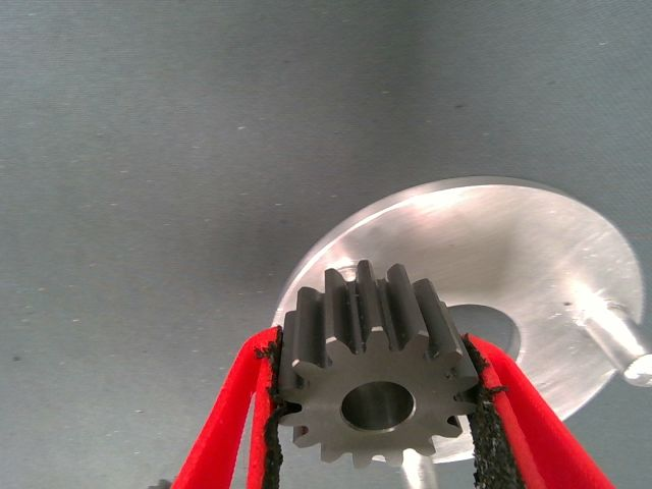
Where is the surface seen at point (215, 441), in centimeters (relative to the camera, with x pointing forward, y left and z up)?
(6.6, 2.0, -3.2)

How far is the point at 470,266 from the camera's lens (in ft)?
0.43

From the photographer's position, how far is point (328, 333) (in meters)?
0.08

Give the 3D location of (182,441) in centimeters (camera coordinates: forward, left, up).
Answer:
(17.2, 6.6, -8.5)

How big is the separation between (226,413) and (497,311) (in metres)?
0.11

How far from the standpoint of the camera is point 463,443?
0.550 ft

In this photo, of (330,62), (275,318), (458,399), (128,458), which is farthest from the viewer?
(128,458)

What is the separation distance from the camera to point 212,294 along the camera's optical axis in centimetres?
13.5

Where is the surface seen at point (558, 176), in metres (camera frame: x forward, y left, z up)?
(0.123, -0.071, 0.023)

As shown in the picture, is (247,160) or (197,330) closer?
(247,160)

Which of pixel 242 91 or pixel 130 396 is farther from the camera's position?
pixel 130 396

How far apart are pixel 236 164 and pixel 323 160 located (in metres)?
0.03

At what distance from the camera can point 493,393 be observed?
0.07 m

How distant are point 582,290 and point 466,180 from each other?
0.06 m

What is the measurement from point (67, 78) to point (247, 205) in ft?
0.18

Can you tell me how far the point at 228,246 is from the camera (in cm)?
12.6

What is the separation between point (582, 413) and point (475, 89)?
0.521ft

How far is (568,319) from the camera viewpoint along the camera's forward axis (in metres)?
0.14

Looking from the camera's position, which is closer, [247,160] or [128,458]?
[247,160]

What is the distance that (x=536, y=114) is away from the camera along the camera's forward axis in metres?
0.11

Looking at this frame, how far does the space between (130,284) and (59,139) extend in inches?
1.93

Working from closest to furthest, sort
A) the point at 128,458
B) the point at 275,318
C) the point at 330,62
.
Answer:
1. the point at 330,62
2. the point at 275,318
3. the point at 128,458

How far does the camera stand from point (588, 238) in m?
0.13
